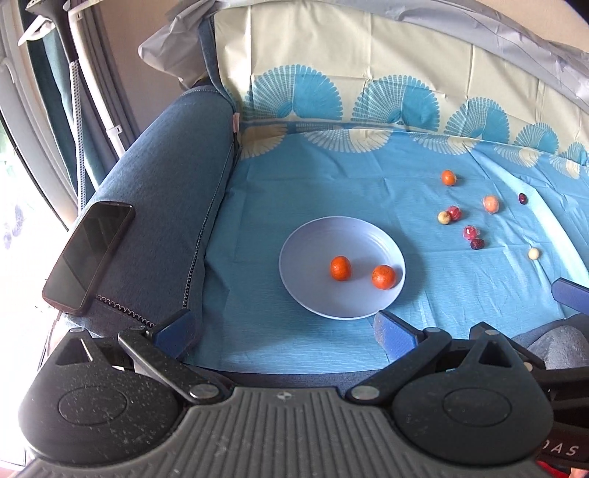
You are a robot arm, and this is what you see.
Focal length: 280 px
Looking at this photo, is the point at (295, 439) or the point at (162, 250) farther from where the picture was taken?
the point at (162, 250)
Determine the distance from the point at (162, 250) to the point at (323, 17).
~65.8 cm
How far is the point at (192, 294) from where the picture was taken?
~37.7 cm
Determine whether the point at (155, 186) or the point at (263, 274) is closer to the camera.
the point at (155, 186)
